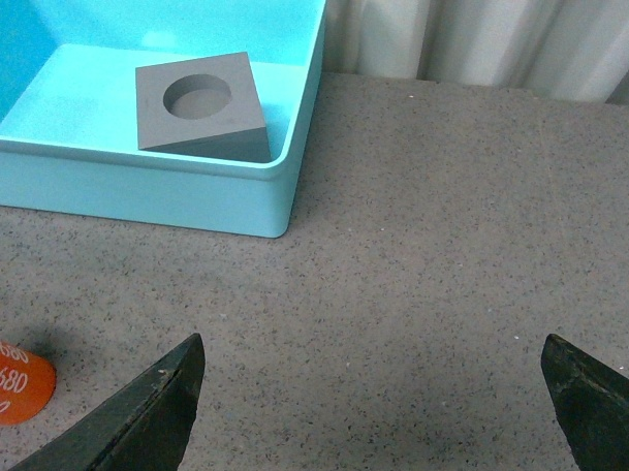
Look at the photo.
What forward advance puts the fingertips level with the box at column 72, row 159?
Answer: about 7.4 inches
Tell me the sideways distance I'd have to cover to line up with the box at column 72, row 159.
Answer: 7.0 inches to the left
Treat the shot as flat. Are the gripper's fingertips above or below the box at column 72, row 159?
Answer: below
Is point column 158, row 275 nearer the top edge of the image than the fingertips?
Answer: yes
